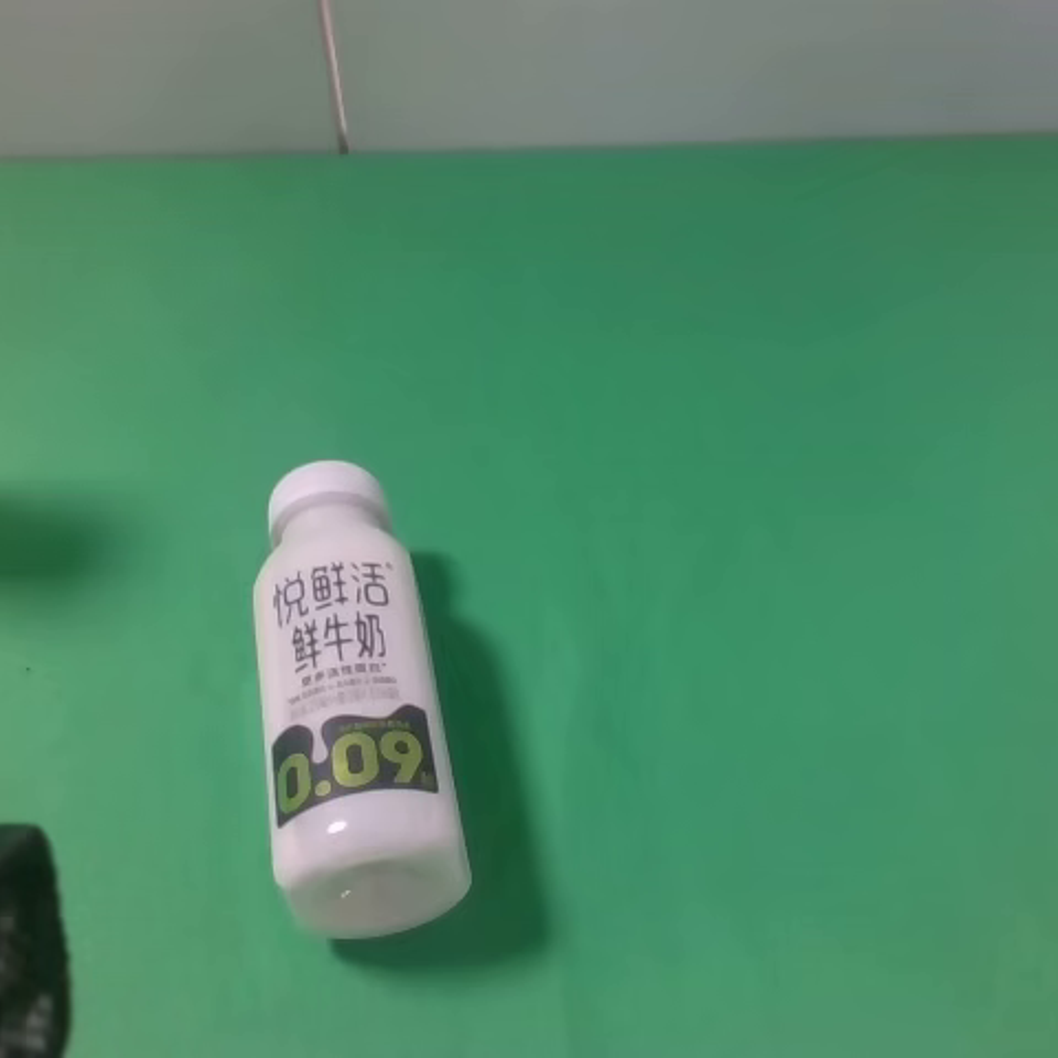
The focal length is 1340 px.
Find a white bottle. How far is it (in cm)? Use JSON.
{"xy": [366, 825], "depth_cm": 34.6}
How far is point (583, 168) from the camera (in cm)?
66.4
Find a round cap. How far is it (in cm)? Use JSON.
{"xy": [316, 483], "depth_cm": 43.7}
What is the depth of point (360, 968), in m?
0.381
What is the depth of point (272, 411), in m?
0.542
